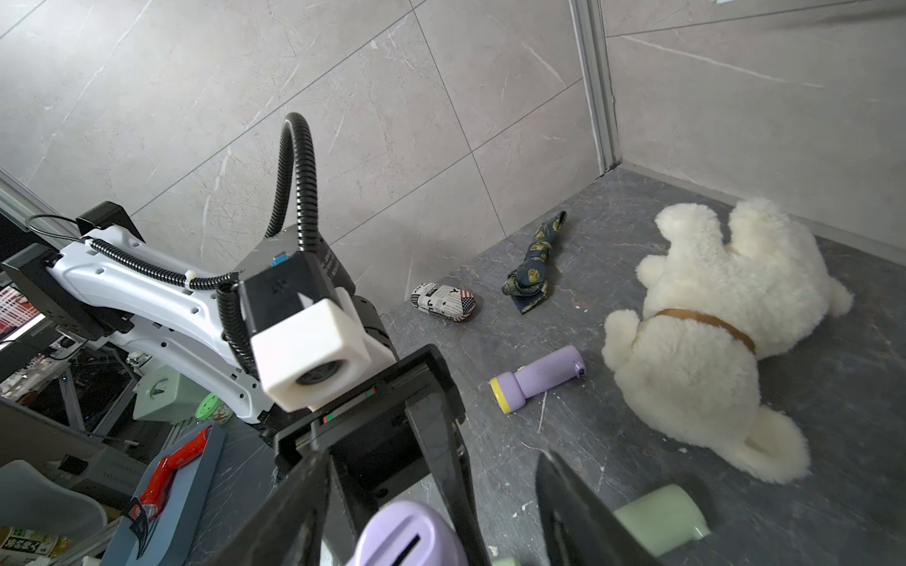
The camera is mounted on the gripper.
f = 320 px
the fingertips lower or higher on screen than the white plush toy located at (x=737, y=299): Lower.
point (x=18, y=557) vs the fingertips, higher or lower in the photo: Lower.
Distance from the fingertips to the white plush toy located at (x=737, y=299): 0.347 meters.
